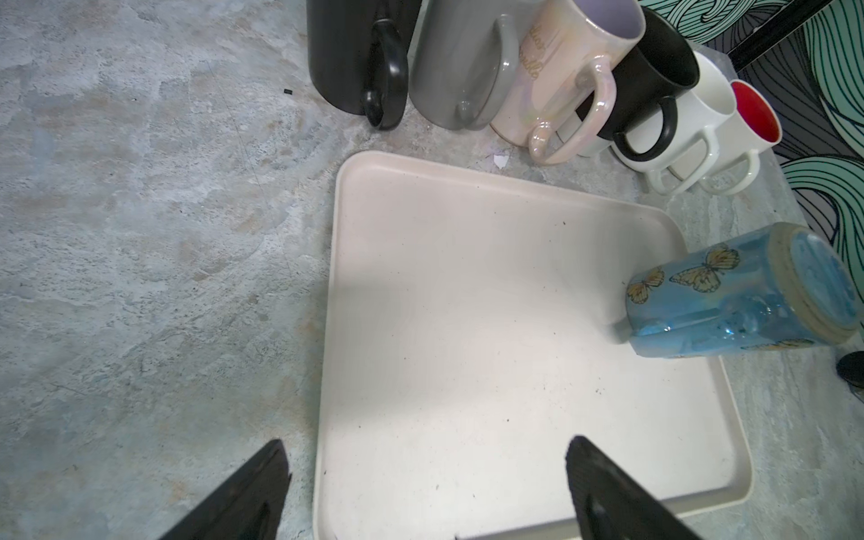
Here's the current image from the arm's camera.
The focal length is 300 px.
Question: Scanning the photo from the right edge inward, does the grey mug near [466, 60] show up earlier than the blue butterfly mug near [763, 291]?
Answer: No.

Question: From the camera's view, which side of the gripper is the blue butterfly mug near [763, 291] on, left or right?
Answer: Right.

